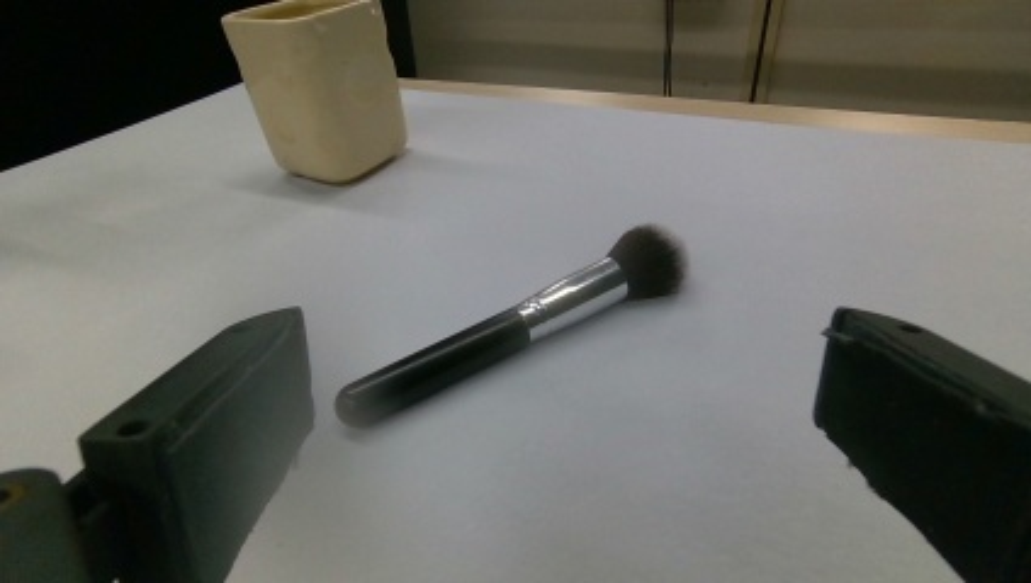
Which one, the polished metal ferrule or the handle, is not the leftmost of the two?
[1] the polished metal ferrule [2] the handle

[1]

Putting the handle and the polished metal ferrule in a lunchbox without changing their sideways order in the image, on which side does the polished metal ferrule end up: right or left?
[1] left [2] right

[2]

